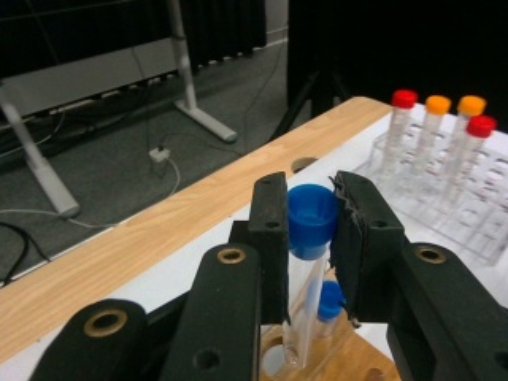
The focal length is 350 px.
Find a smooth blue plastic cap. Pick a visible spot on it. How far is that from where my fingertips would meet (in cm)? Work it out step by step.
Where the fingertips would meet: pixel (307, 213), depth ≈ 11.4 cm
Smooth blue plastic cap: pixel (311, 199), depth ≈ 9.0 cm
Ahead = object depth − fingertip depth = 9.0 − 11.4 = -2.4 cm
Right of the fingertips ≈ -0.1 cm
Down from the fingertips ≈ -0.5 cm
Total distance = √(ahead² + right² + down²) = √((-2.4)² + (-0.1)² + (-0.5)²) = 2.5 cm
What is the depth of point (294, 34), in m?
1.40
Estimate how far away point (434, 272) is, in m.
0.07
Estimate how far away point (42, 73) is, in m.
1.33
